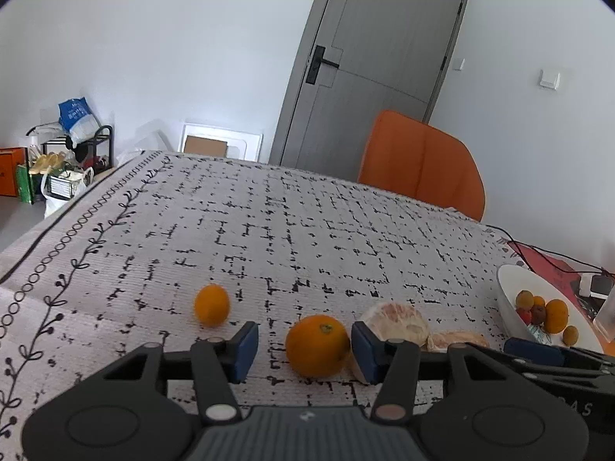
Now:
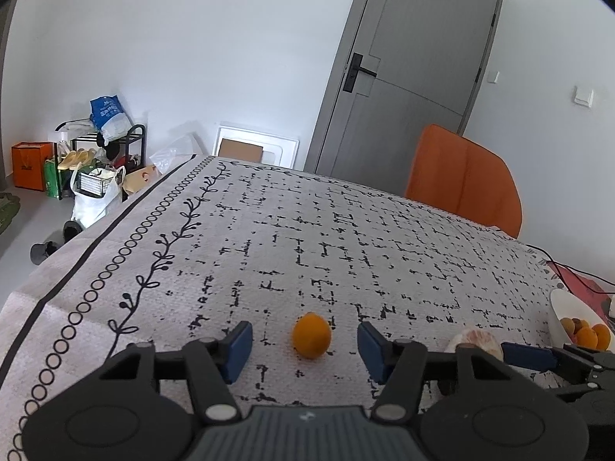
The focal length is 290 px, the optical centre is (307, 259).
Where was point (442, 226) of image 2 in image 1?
[386, 206]
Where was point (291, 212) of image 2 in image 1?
[223, 198]
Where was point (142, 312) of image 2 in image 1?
[72, 289]
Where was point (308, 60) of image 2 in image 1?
[271, 54]
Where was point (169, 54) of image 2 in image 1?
[134, 54]
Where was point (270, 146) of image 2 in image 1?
[234, 141]
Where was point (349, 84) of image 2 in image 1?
[312, 76]
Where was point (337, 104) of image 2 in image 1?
[300, 96]
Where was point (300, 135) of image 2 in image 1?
[264, 128]
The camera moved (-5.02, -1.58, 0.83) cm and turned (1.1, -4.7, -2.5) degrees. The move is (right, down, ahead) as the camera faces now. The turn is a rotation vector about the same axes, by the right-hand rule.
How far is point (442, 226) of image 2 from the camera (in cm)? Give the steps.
Same point in image 1: (386, 206)
Lens distortion: too large to triangulate
Depth by eye ≈ 41.6 cm
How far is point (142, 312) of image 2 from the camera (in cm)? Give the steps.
Same point in image 1: (72, 289)
Lens distortion: too large to triangulate
Depth by eye ≈ 15.7 cm
